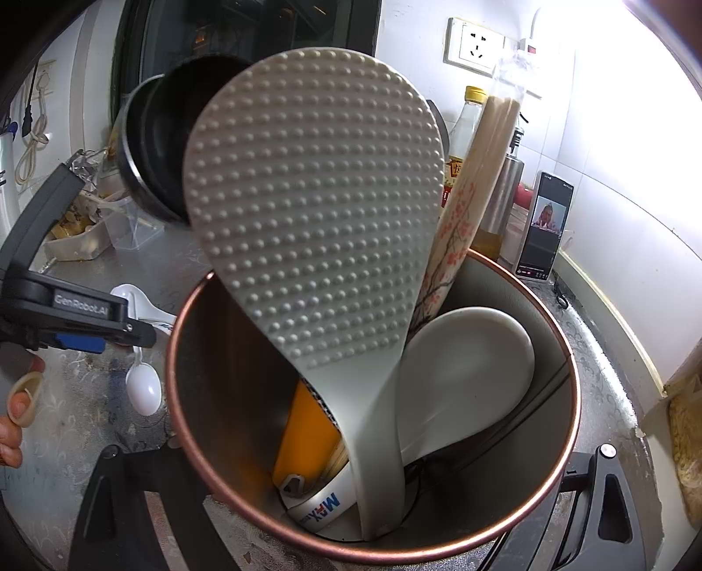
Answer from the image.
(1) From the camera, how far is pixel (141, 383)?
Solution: About 177 millimeters from the camera.
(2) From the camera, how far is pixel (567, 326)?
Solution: About 293 millimeters from the camera.
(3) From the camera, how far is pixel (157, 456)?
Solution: About 135 millimeters from the camera.
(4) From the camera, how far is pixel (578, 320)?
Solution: About 305 millimeters from the camera.
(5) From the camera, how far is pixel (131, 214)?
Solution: About 300 millimeters from the camera.
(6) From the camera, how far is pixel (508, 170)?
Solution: About 313 millimeters from the camera.
